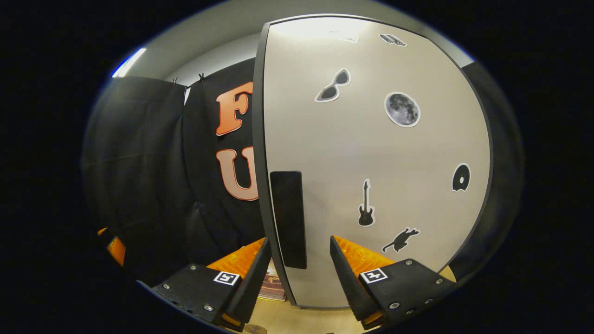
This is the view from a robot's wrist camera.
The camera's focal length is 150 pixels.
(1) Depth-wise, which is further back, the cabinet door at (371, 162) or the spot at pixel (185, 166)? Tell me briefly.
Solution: Farther: the spot at pixel (185, 166)
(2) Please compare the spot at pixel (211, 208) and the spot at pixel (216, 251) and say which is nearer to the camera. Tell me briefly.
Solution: The closer one is the spot at pixel (211, 208).
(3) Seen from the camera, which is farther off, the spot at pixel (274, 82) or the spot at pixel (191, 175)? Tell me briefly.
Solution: The spot at pixel (191, 175) is further away.
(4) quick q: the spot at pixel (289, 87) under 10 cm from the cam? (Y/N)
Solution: N
